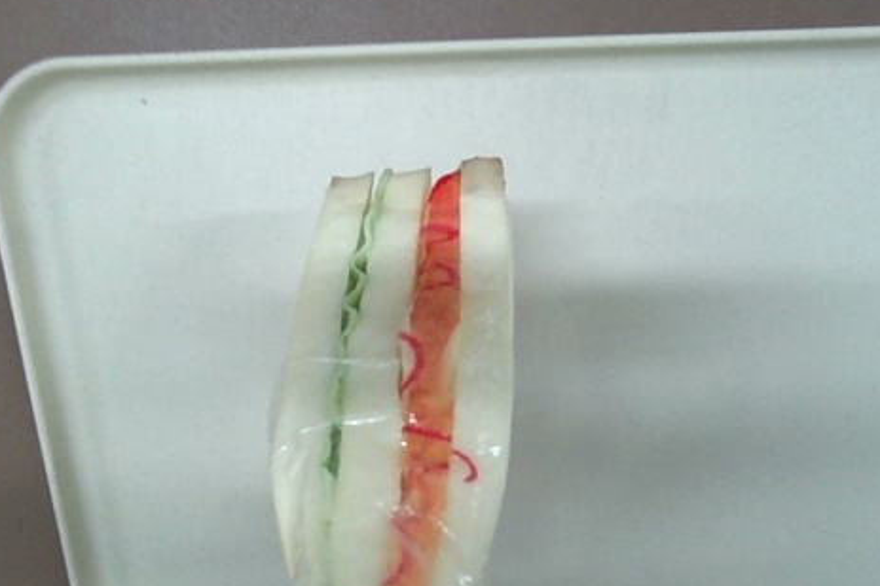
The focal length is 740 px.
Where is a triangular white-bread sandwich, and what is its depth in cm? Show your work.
Position in the image: (391, 410)
Opposite edges: (274, 451), (507, 451)
Size in the image = 507 - 274 = 233 px
Real size: about 4.8 cm
Depth = focal length * real size / size in the image = 740 * 4.8 / 233 = 15.2 cm
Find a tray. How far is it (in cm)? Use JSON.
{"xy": [776, 418], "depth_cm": 28.6}
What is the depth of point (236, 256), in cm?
26.6
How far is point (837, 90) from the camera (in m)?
0.251
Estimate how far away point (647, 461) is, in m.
0.291
